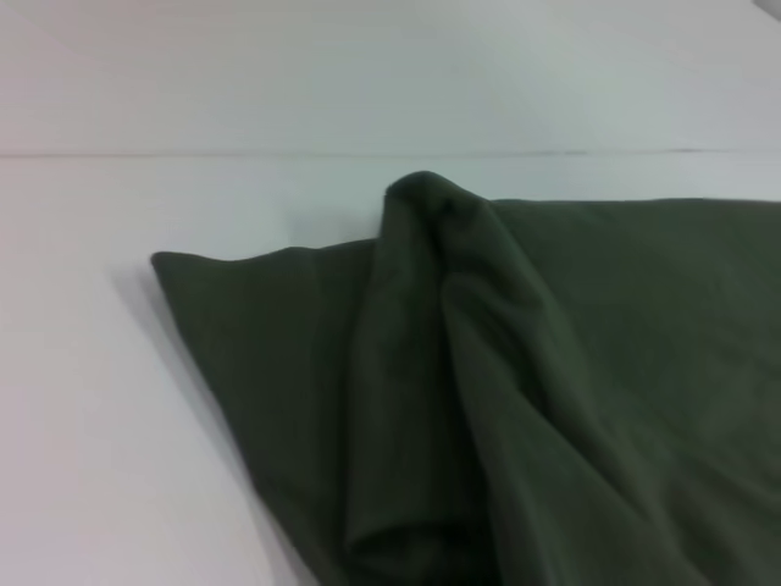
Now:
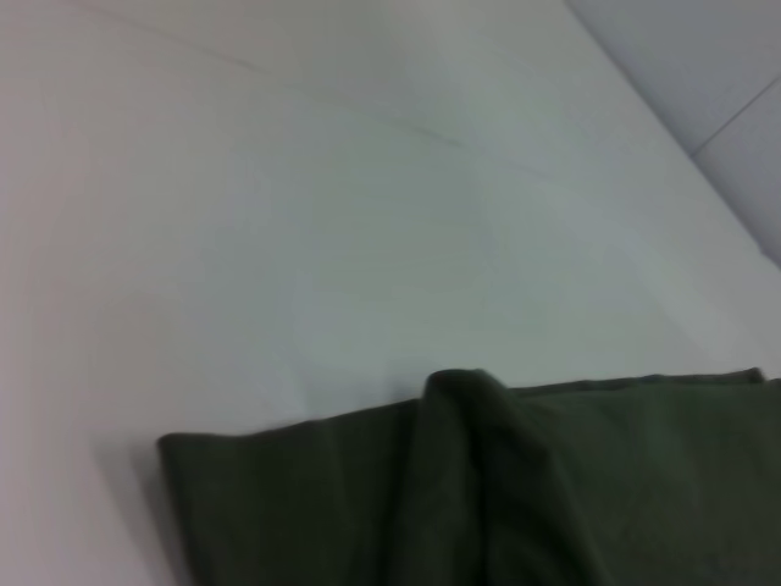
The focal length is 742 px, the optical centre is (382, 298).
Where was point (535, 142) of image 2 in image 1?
[648, 110]
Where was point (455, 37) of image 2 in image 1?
[530, 22]
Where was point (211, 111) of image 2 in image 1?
[293, 219]
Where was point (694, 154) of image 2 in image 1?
out of view
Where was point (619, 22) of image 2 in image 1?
out of view
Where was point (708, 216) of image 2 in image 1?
out of view
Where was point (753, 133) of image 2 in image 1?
out of view
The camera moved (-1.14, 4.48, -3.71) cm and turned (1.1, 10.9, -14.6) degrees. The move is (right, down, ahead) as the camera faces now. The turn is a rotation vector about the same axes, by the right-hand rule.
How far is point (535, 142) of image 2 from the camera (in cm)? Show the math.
In image 1: (648, 110)
Lens distortion: small
Corrected for the turn = (648, 110) rotated by (-1.1, -10.9, 14.6) degrees = (532, 186)
Shift in y = 186 - 142 = 44 px
Pixels from centre = 186 - 298 = -112 px
Depth = (focal length * move down - pixels from centre * move ahead) / shift = (742 * 4.48 - (-112) * (-3.71)) / 44 = (3324.16 - 415.52) / 44 = 2908.64 / 44 = 66.1 cm
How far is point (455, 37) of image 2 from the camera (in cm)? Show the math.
In image 1: (530, 22)
Lens distortion: small
Corrected for the turn = (530, 22) rotated by (-1.1, -10.9, 14.6) degrees = (448, 72)
Shift in y = 72 - 37 = 35 px
Pixels from centre = 72 - 298 = -226 px
Depth = (focal length * move down - pixels from centre * move ahead) / shift = (742 * 4.48 - (-226) * (-3.71)) / 35 = (3324.16 - 838.46) / 35 = 2485.7 / 35 = 71.0 cm
